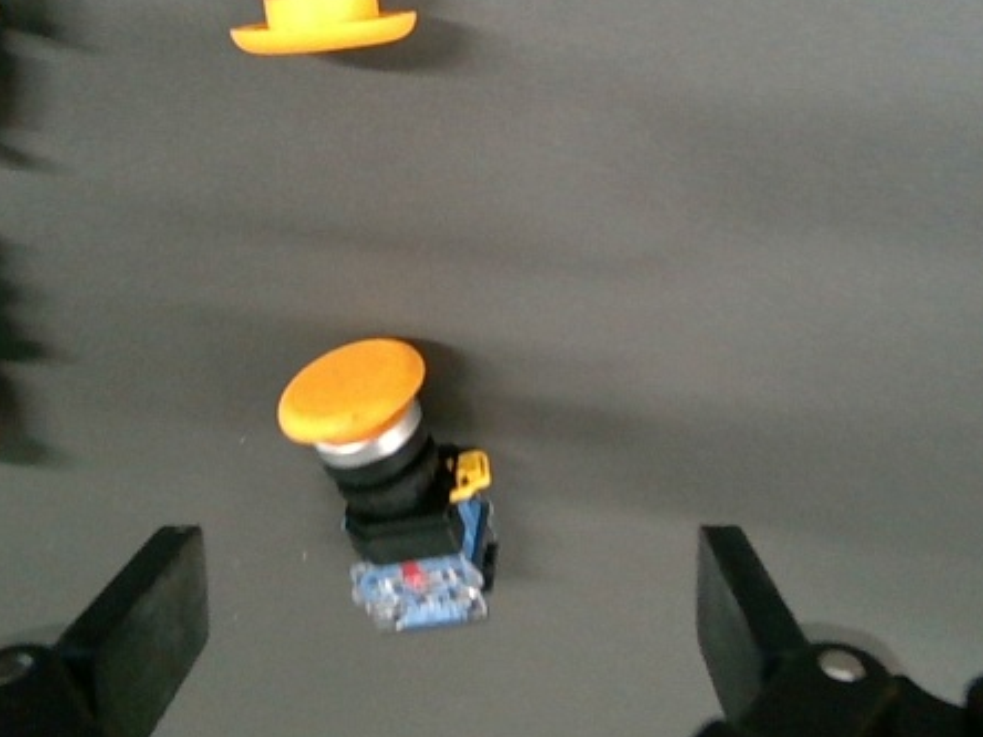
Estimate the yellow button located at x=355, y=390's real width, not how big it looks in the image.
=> Roughly 36mm.
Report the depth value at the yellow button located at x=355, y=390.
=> Roughly 219mm from the viewpoint.
